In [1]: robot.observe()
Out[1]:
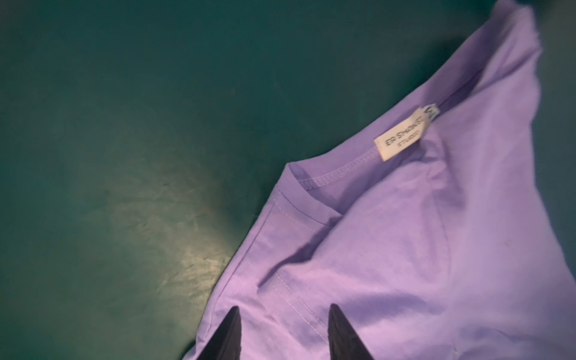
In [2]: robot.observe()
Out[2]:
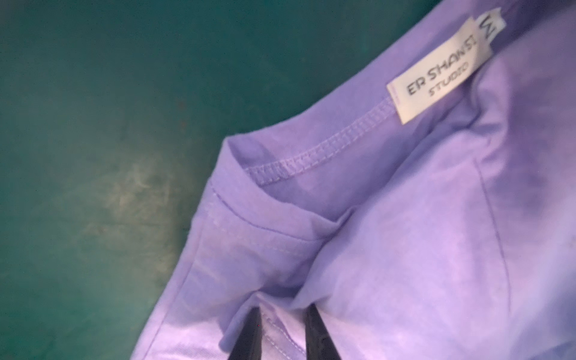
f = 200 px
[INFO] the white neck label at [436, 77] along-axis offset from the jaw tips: 2 centimeters
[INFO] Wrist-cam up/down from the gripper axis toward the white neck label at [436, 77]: up
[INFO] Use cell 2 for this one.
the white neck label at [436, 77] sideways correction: right: 6 centimeters
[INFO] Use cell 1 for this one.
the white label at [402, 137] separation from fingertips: 13 centimeters
